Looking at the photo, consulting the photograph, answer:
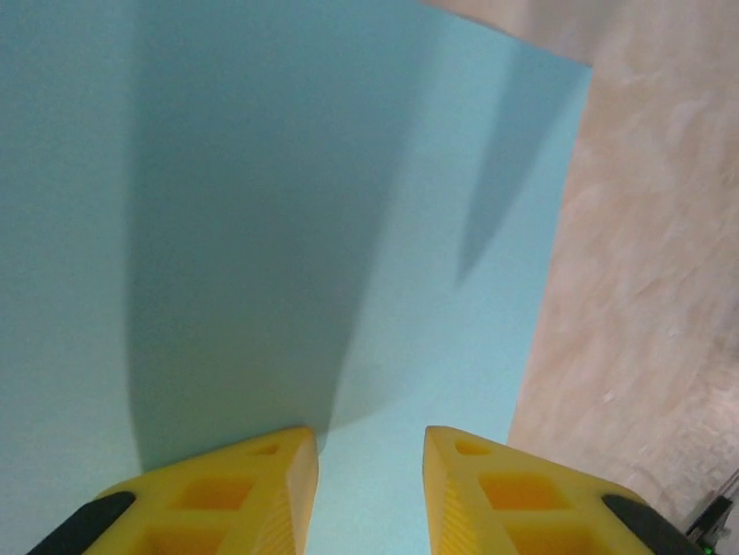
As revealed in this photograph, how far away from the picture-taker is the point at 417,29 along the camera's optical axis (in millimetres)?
77

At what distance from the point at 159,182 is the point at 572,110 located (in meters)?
0.095

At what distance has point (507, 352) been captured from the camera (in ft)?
0.407

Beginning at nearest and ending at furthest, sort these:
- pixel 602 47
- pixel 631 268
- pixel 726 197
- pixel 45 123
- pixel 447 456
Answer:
pixel 45 123
pixel 447 456
pixel 602 47
pixel 631 268
pixel 726 197

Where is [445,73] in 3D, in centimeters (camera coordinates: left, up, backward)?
(-1.5, 3.8, -8.3)

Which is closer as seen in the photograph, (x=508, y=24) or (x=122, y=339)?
(x=122, y=339)

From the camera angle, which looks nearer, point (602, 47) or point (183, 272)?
point (183, 272)

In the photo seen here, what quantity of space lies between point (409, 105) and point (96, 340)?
6.3 cm

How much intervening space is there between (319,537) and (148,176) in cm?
8.6

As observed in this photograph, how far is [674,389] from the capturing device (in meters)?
0.235

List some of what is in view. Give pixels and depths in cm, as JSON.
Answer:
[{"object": "paper", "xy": [289, 174], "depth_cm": 7.2}]

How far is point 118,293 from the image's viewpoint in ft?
0.209

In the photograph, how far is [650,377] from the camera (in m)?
0.207

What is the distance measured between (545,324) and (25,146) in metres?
0.128

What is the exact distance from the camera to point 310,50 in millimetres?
67

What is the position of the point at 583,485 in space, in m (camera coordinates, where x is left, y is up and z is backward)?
(-0.033, -0.030, -0.067)

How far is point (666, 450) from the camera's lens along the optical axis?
26.4cm

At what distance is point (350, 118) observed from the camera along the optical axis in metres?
0.075
